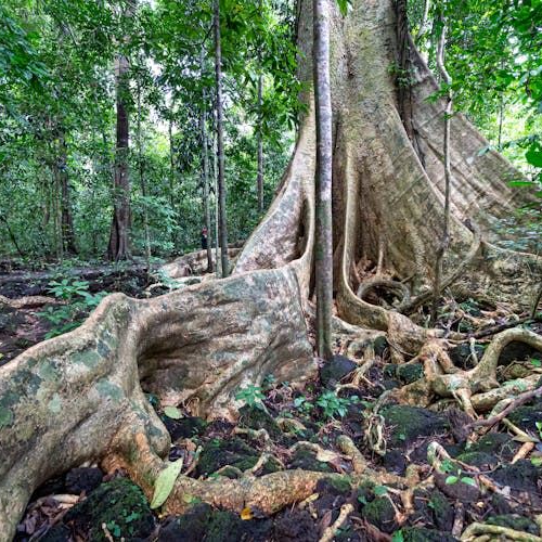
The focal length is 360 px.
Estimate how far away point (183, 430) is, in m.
2.569
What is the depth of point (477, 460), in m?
2.090
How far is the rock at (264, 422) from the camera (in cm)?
275.2
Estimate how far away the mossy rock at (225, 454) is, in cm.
219.7
